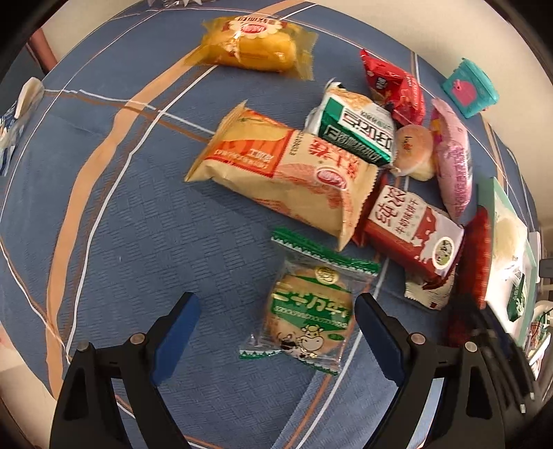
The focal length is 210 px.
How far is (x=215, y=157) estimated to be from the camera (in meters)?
0.10

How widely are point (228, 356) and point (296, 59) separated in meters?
0.22

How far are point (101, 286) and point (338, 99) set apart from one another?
0.674ft

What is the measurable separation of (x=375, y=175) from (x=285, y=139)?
65 millimetres

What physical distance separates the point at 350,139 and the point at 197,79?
0.449ft

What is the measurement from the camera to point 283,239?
0.388ft

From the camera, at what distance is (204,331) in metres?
0.11

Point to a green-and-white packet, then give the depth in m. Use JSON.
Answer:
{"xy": [356, 128], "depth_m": 0.117}

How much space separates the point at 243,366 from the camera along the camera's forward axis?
4.41 inches

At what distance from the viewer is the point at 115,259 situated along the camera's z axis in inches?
4.31

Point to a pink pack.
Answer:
(453, 162)

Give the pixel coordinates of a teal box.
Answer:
[470, 88]

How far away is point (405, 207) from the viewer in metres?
0.11

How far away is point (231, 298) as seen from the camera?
0.387 ft

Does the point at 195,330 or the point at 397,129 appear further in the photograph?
the point at 397,129

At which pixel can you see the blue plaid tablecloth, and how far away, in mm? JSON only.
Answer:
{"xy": [138, 225], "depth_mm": 115}

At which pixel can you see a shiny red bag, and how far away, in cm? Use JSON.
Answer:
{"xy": [394, 86], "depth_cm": 12.5}

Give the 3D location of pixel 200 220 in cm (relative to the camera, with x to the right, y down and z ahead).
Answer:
(-4.5, -1.0, 12.1)

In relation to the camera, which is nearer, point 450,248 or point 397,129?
point 450,248

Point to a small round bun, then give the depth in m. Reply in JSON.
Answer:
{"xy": [415, 152], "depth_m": 0.122}

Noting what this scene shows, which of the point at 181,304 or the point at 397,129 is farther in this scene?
the point at 397,129

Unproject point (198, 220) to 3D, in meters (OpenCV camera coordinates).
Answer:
(-0.046, -0.010, 0.121)

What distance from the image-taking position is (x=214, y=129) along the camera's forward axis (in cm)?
13.0
